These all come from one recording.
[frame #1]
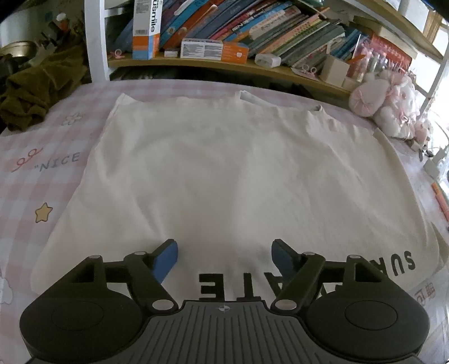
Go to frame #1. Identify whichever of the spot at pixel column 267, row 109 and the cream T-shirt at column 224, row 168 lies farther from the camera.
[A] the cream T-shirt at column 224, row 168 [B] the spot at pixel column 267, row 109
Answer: B
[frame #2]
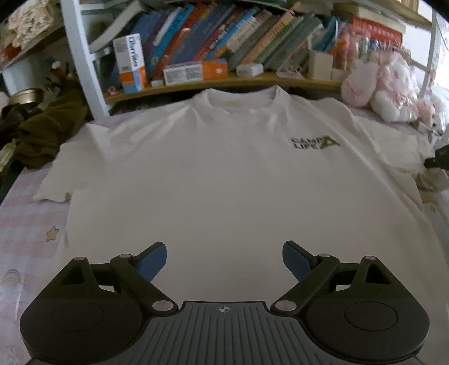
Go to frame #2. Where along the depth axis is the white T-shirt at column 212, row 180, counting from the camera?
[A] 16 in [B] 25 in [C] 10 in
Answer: C
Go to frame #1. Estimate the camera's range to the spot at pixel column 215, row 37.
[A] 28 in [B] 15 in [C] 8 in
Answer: B
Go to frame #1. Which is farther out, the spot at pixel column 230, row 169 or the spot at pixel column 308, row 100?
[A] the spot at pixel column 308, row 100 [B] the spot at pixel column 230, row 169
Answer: A
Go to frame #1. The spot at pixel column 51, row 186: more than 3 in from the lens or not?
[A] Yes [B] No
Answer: A
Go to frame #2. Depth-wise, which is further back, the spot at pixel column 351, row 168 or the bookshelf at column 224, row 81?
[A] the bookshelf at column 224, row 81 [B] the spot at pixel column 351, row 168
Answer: A
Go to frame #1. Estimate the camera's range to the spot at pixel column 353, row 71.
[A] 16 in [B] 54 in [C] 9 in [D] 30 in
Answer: A
